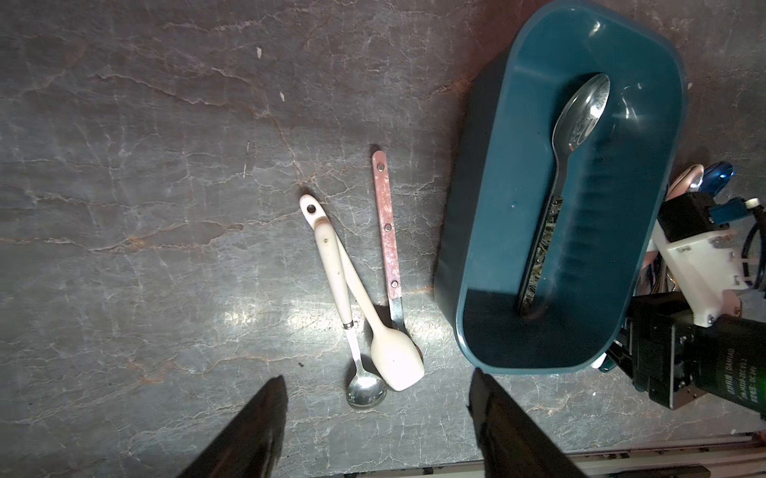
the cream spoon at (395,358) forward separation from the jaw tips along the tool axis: 96 mm
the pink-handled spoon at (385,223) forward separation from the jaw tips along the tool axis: 138 mm
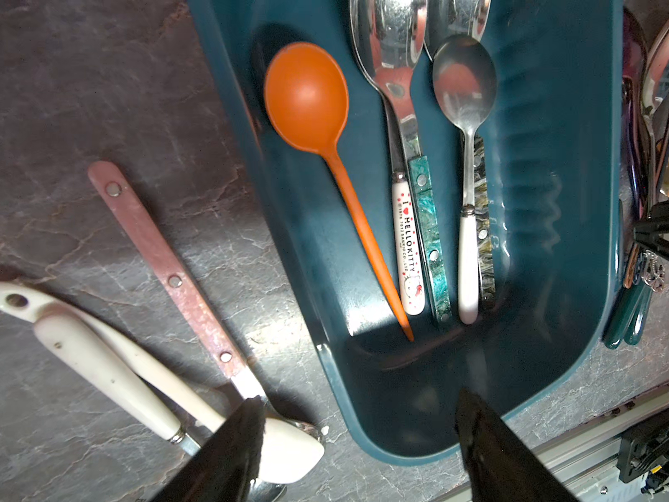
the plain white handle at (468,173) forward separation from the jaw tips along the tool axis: 111 mm
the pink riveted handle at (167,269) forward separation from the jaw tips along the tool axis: 55 mm
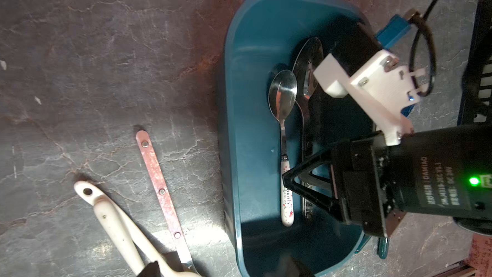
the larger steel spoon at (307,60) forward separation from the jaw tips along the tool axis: 169 mm
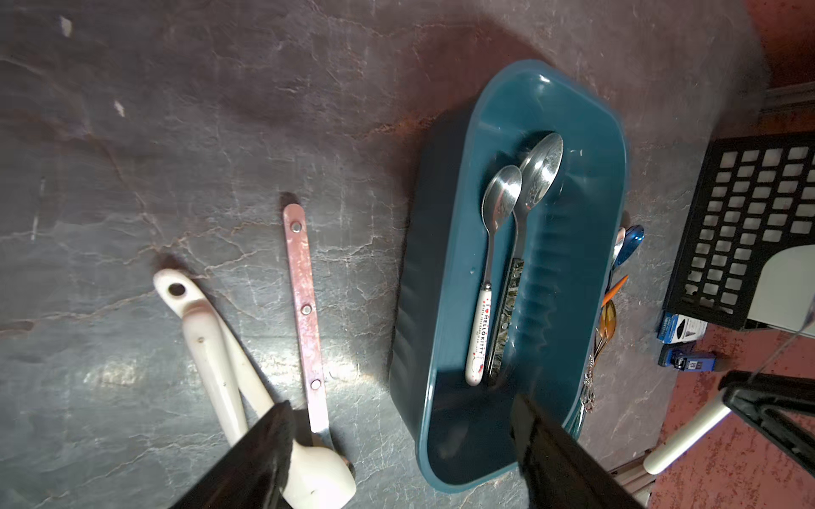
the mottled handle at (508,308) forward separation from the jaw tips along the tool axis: 145 mm
